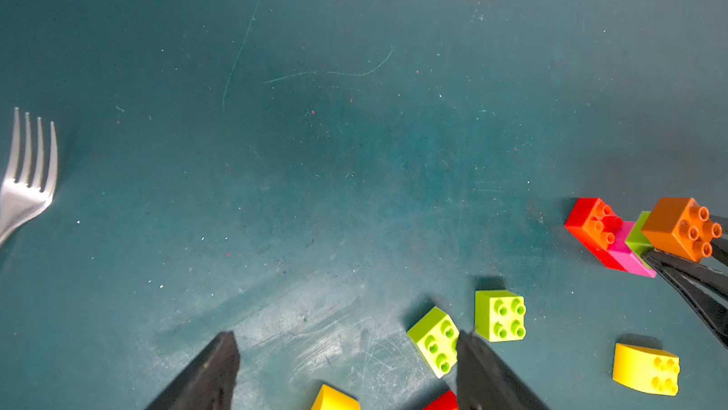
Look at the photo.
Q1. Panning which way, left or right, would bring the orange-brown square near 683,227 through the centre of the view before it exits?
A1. right

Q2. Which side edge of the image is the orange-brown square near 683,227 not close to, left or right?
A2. left

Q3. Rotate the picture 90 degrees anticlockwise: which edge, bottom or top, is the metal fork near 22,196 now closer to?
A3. bottom

